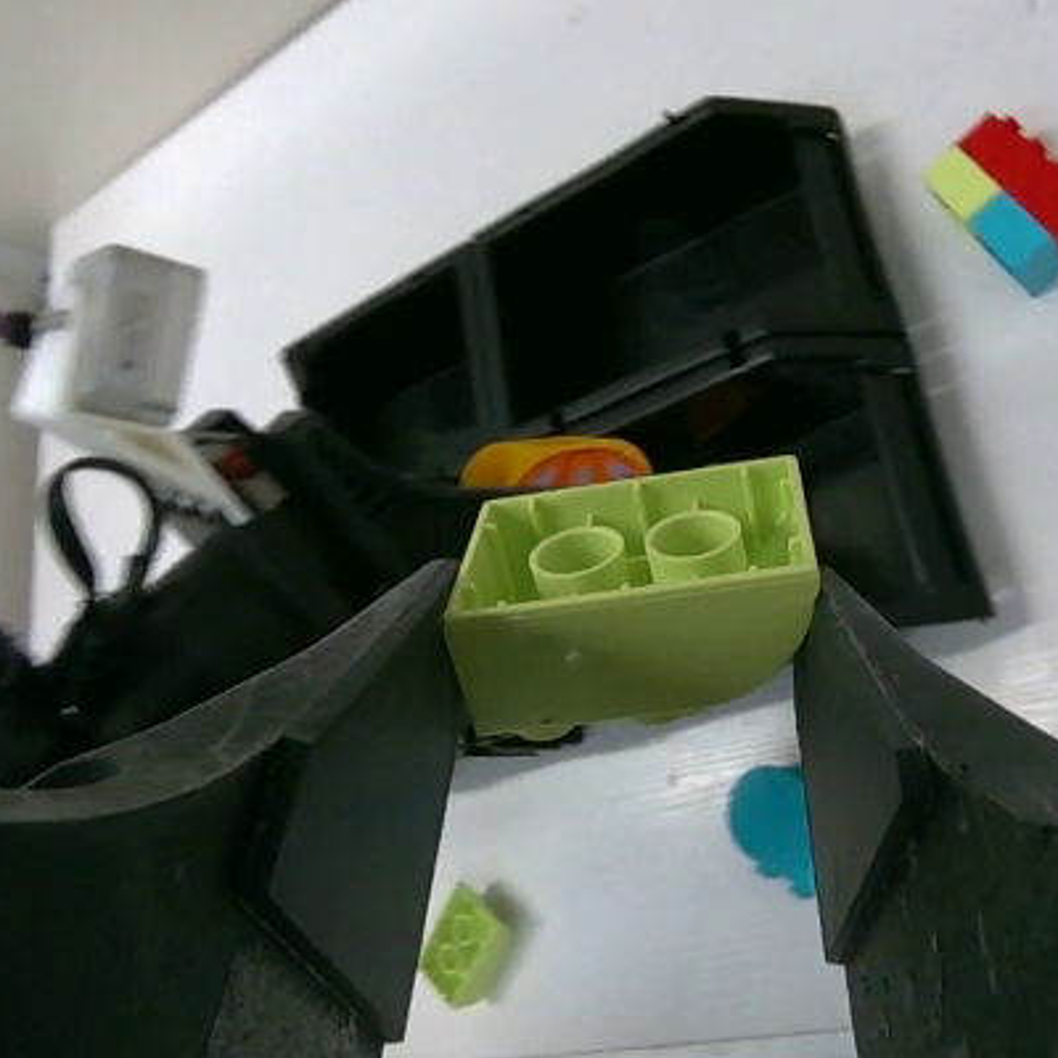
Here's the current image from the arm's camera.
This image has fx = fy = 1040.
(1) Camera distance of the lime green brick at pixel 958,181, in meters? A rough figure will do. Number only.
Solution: 0.43
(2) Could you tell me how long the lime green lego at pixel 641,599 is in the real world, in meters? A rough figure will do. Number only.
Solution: 0.05
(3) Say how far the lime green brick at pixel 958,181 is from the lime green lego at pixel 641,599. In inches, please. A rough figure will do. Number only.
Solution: 14
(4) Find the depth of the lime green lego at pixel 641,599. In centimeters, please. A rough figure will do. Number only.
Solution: 13
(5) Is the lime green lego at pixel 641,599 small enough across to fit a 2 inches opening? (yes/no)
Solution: yes
